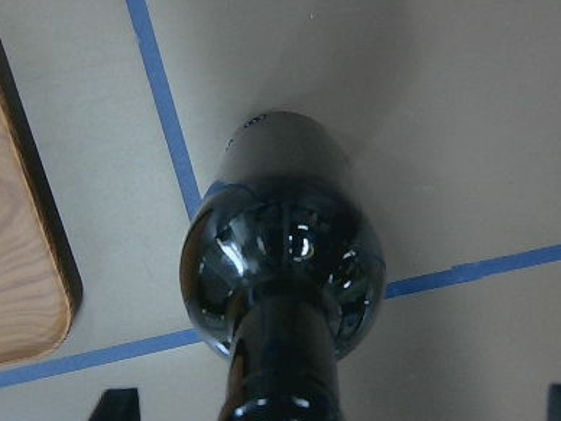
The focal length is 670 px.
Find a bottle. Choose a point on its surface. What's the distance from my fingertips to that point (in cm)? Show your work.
Where the fingertips would meet: pixel (339, 403), depth ≈ 16.0 cm
Bottle: pixel (281, 261), depth ≈ 20.5 cm
Forward = object depth − fingertip depth = 20.5 − 16.0 = 4.5 cm
Right of the fingertips ≈ -1.4 cm
Down from the fingertips ≈ -2.7 cm
Straight-line distance = √(forward² + right² + down²) = √(4.5² + (-1.4)² + (-2.7)²) = 5.4 cm
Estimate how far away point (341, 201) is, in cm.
22.8
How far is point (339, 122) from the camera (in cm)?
37.2
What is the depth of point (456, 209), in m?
0.39
